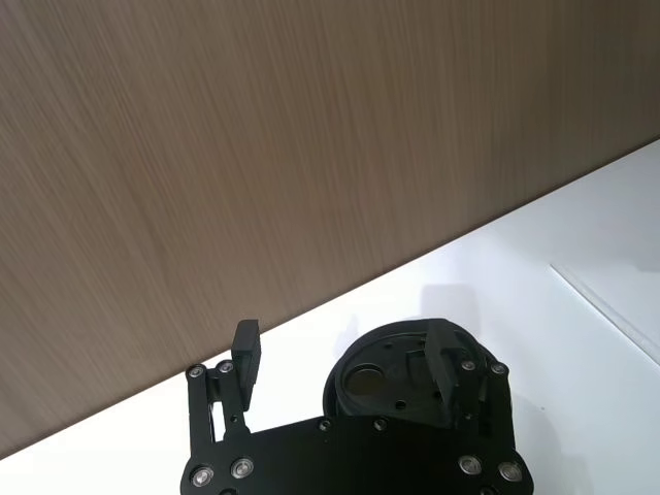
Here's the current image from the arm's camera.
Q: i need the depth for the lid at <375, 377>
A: Around 197mm.
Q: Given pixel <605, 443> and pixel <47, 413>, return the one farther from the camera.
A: Pixel <47, 413>.
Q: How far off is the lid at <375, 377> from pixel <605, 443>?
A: Around 164mm.
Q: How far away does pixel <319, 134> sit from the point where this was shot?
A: Around 384mm.
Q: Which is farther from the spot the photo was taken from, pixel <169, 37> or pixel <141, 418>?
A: Pixel <141, 418>.
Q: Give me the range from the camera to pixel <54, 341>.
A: Around 346mm.
